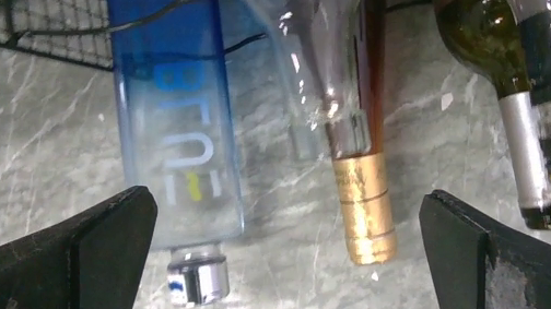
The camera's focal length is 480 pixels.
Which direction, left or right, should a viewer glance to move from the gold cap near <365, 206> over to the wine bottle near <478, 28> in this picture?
Right.
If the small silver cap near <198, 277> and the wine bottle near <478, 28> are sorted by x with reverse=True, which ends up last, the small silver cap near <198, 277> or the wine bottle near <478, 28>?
The small silver cap.
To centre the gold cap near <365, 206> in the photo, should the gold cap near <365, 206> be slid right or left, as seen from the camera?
Left.
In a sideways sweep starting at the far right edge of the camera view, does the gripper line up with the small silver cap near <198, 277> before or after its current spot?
After.
